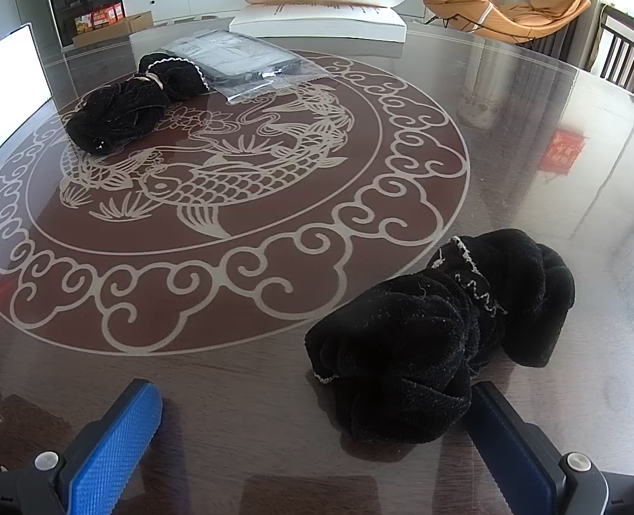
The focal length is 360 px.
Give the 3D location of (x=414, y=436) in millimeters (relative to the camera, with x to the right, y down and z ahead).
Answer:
(28, 50, 91)

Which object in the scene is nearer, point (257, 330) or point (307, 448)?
point (307, 448)

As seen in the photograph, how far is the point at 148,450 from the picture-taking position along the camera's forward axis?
0.10 meters

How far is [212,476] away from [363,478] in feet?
0.16

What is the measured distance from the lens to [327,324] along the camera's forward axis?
10.3cm

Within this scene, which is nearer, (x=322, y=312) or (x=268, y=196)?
(x=322, y=312)

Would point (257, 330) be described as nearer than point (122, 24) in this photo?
Yes

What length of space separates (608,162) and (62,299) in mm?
401

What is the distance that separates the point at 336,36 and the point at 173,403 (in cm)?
41.0

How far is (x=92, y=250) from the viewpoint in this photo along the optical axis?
15.4 cm

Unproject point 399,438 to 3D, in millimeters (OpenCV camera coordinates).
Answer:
(24, 52, 92)

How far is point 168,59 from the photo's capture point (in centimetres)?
23.3

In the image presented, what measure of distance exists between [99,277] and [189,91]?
0.560 ft

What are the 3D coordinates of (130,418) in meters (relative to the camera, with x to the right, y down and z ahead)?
(-0.053, 0.045, 0.085)

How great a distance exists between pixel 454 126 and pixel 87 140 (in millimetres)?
254

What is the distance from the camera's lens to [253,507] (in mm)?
89

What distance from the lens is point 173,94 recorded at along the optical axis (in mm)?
237

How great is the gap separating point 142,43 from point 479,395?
545 millimetres

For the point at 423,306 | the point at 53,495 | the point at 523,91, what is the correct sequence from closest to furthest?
the point at 53,495 → the point at 423,306 → the point at 523,91

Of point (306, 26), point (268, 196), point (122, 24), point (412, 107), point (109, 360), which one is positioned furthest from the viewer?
point (122, 24)

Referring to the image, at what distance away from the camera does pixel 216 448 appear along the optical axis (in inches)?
3.99

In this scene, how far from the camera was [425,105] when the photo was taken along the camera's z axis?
0.25 meters

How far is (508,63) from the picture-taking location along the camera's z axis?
36.3 cm
